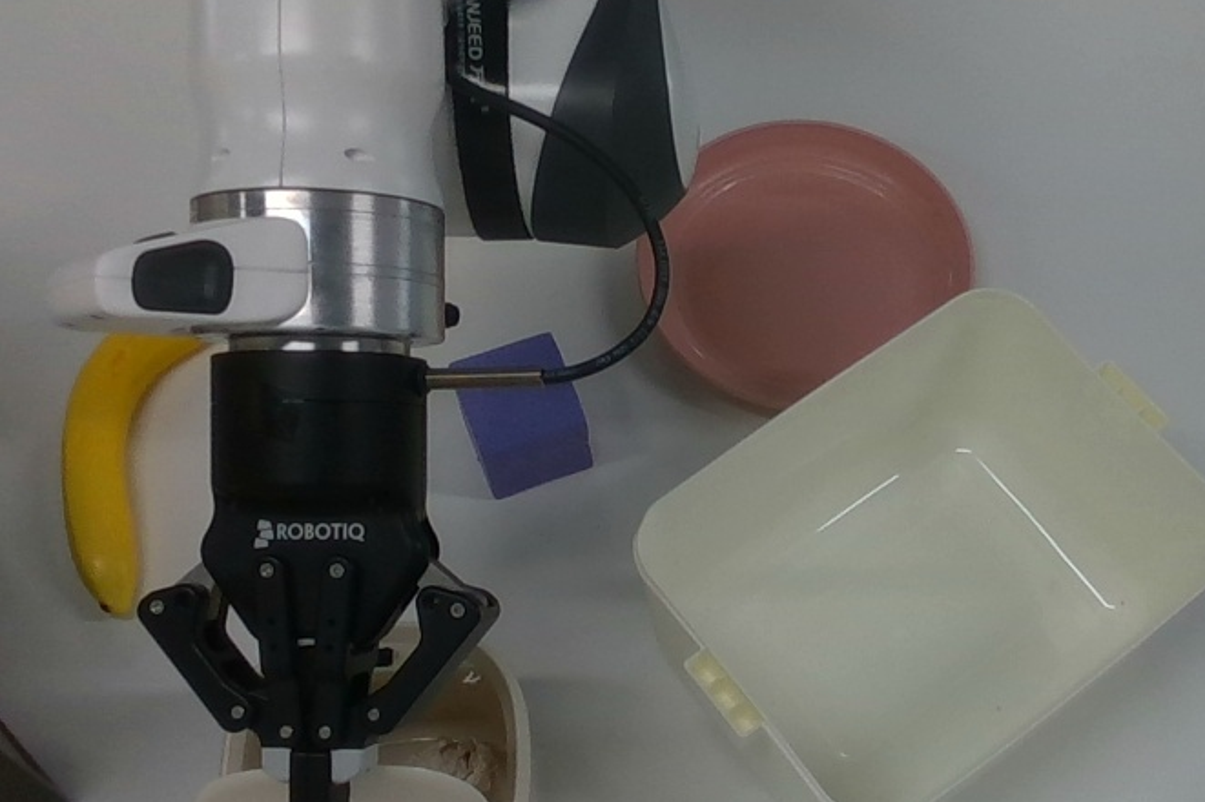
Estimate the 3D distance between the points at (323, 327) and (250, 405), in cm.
3.6
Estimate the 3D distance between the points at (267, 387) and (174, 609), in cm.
9.2
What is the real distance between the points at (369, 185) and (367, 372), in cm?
6.5
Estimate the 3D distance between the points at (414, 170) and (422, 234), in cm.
2.2
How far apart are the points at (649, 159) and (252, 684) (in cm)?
25.0
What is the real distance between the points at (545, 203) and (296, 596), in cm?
18.5
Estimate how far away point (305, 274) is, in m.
0.54
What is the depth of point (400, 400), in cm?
56.4
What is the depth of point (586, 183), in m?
0.63
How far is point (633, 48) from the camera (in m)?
0.63
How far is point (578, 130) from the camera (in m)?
0.62
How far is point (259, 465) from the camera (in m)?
0.55
